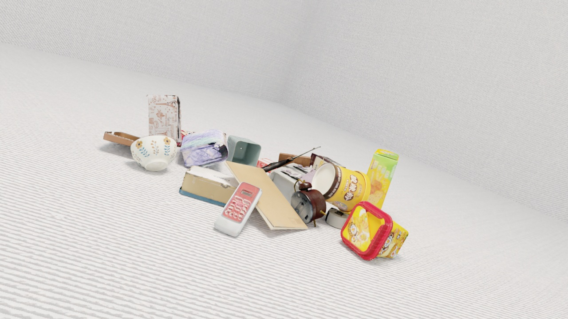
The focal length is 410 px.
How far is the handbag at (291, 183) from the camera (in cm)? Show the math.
Edge pixels: (310, 167), (284, 197)
True size ≈ 11.4 cm
Size in pixels = √((310 − 284)² + (197 − 167)²) = 40 px
Distance from the camera = focal length × true size ÷ size in pixels = 410 × 11.4 ÷ 40 = 116.8 cm
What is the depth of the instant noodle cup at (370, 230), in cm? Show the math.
Edge pixels: (347, 218), (398, 251)
True size ≈ 14.3 cm
Size in pixels = √((398 − 347)² + (251 − 218)²) = 61 px
Distance from the camera = focal length × true size ÷ size in pixels = 410 × 14.3 ÷ 61 = 96.1 cm
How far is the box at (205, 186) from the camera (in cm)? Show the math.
Edge pixels: (183, 177), (233, 192)
True size ≈ 12.6 cm
Size in pixels = √((233 − 183)² + (192 − 177)²) = 52 px
Distance from the camera = focal length × true size ÷ size in pixels = 410 × 12.6 ÷ 52 = 99.3 cm
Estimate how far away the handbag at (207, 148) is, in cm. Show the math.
Edge pixels: (180, 148), (227, 148)
True size ≈ 14.1 cm
Size in pixels = 227 − 180 = 47 px
Distance from the camera = focal length × true size ÷ size in pixels = 410 × 14.1 ÷ 47 = 123.0 cm
